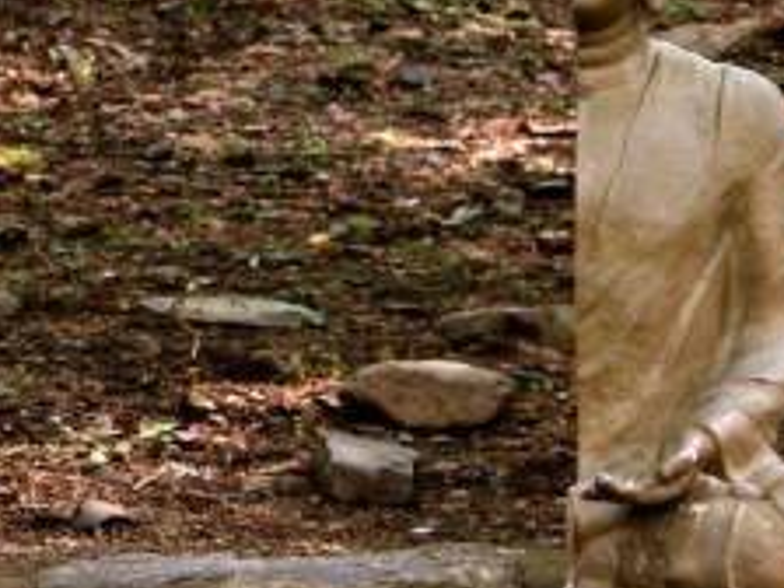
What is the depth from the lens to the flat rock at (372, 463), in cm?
694.1
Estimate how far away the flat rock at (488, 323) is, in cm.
824.2
